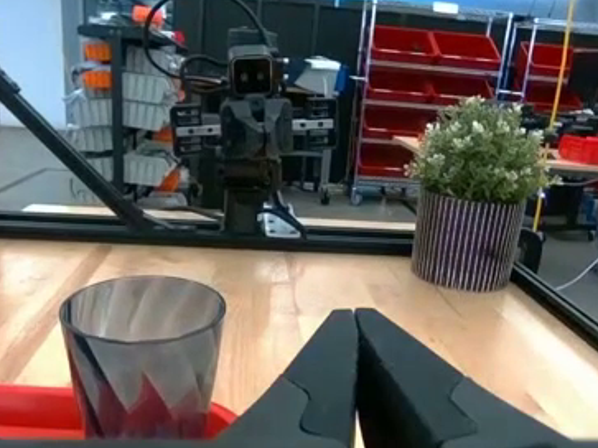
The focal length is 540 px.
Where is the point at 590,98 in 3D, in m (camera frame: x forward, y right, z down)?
(3.432, 1.891, -0.816)

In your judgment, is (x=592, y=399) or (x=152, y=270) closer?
(x=592, y=399)

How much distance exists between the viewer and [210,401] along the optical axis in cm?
29.9

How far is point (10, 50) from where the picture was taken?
4059mm

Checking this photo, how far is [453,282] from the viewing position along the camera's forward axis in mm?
645

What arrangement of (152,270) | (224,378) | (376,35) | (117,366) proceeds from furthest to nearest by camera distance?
(376,35) > (152,270) > (224,378) > (117,366)

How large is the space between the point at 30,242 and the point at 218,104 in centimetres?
32.2

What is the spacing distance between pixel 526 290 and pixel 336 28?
11.005 feet

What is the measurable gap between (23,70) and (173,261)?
13.540ft

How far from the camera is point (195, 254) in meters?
0.708

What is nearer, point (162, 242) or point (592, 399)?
point (592, 399)

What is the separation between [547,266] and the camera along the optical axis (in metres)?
2.941

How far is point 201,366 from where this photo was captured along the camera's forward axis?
27.6 centimetres

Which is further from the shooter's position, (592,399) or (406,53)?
(406,53)

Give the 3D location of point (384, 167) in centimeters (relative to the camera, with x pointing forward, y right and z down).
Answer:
(383.1, 61.7, -40.7)

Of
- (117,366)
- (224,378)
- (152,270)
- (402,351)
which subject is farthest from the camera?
(152,270)

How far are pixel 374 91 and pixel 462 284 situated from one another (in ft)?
10.617

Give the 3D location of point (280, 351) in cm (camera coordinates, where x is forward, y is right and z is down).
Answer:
(47.9, -1.6, 11.6)

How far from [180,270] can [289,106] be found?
0.789 ft

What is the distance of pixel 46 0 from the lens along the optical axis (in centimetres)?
401.3

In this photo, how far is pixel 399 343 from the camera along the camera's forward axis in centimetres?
8.4

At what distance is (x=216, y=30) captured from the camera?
3.706m

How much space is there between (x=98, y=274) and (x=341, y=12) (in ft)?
11.306
